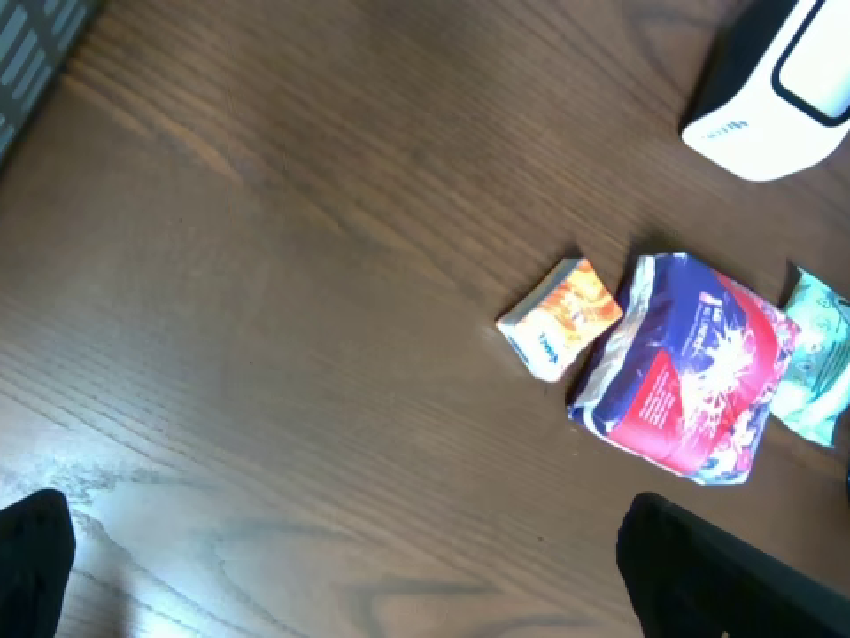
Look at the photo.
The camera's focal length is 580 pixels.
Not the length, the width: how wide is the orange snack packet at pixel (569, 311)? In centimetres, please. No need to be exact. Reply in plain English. 5 cm, roughly.
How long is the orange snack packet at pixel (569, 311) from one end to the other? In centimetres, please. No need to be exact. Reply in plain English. My estimate is 7 cm.
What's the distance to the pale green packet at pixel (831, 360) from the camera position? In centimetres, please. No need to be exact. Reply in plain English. Its depth is about 43 cm.
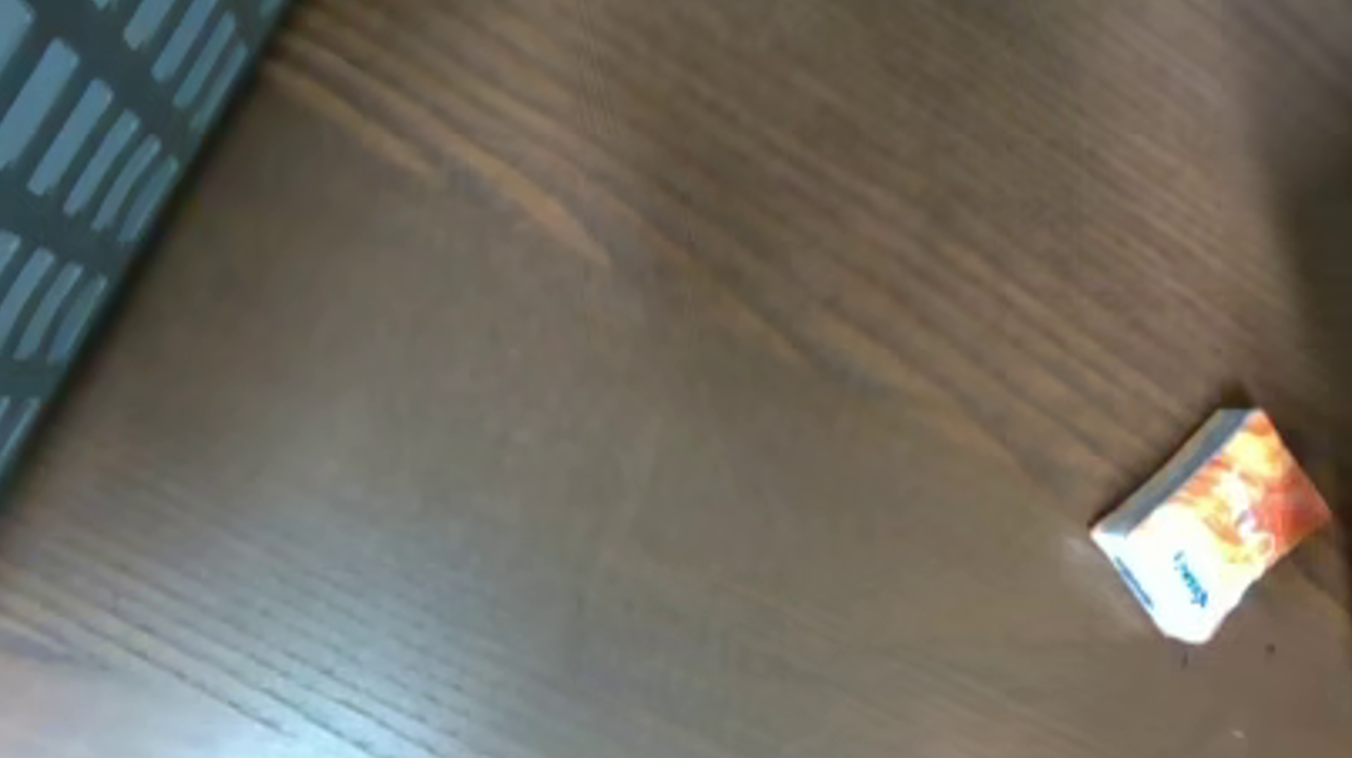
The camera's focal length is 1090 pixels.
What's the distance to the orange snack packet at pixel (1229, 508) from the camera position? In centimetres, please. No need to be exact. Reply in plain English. Its depth is about 38 cm.
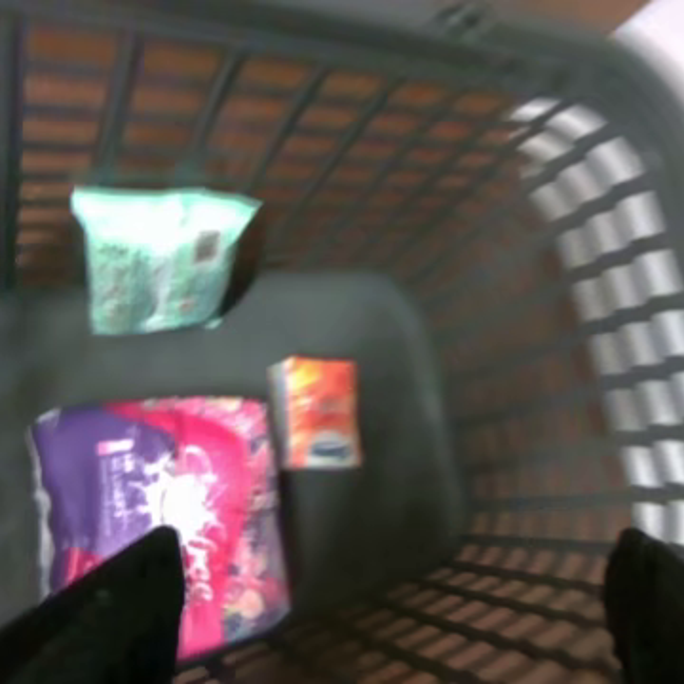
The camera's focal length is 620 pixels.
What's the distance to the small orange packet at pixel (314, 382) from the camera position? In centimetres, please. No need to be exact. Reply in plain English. Its depth is about 41 cm.
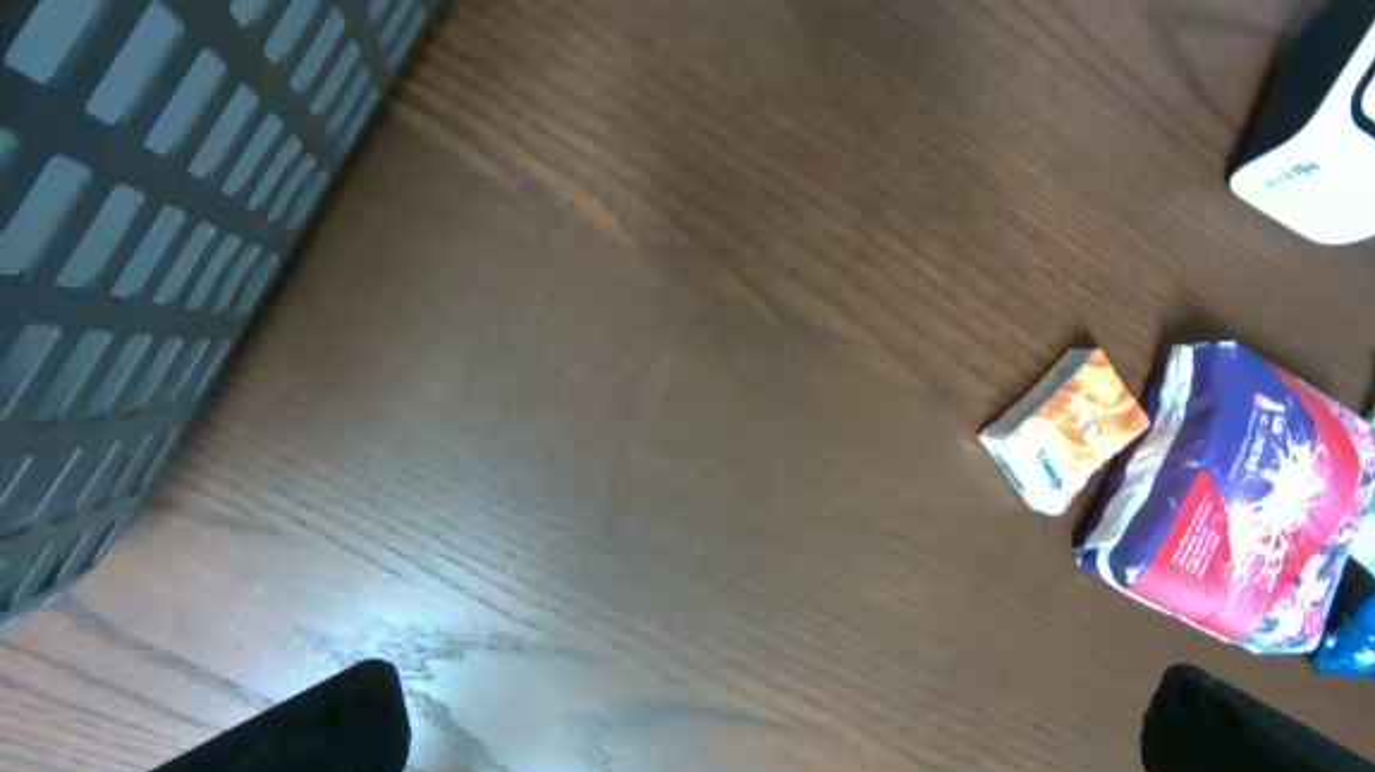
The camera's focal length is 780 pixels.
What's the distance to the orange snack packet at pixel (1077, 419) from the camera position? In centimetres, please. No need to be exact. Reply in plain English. Its depth is about 38 cm.
